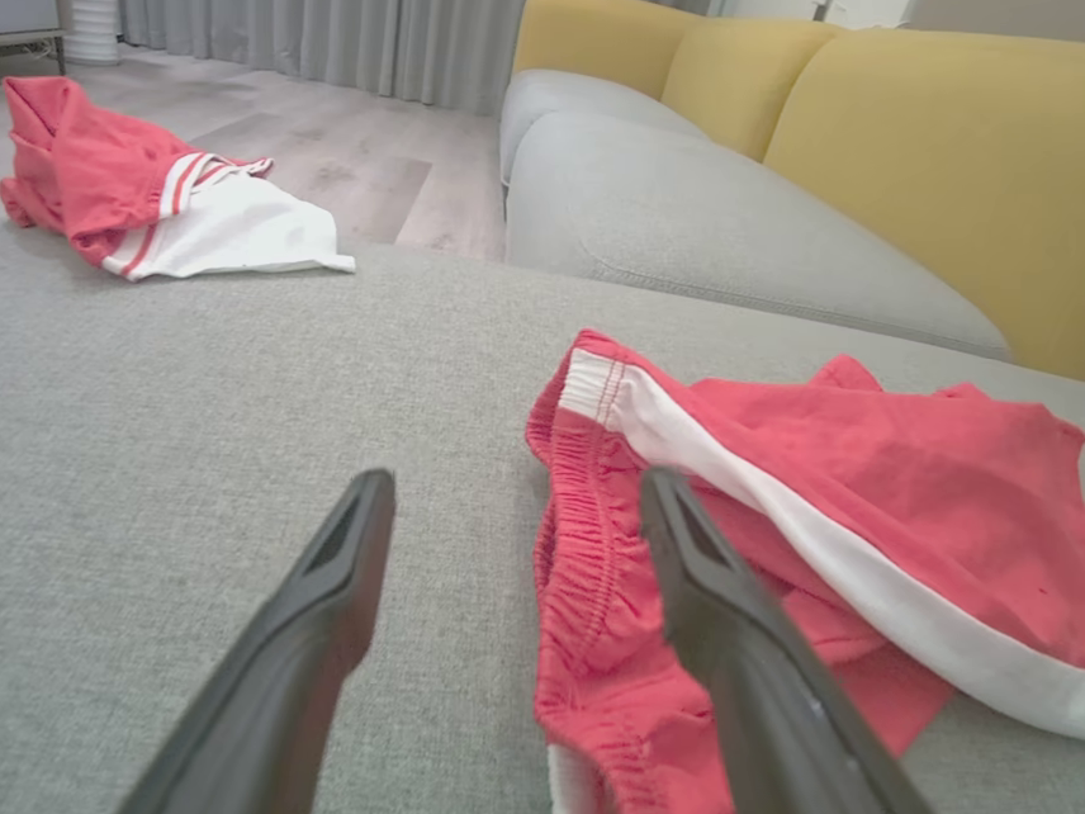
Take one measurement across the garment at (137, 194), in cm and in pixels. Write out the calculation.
True span ≈ 17.1 cm
Edges: (15, 146), (317, 266)
Span in the image = √((317 - 15)² + (266 - 146)²) = 325 px
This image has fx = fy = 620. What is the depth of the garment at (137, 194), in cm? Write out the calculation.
Distance = focal length · true span / span in the image = 620 · 17.1 / 325 = 32.6 cm
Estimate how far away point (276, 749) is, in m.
0.061
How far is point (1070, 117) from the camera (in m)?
0.739
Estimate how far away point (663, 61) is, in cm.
250.8
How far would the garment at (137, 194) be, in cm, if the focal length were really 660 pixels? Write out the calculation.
Distance = focal length · true span / span in the image = 660 · 17.1 / 325 = 34.7 cm
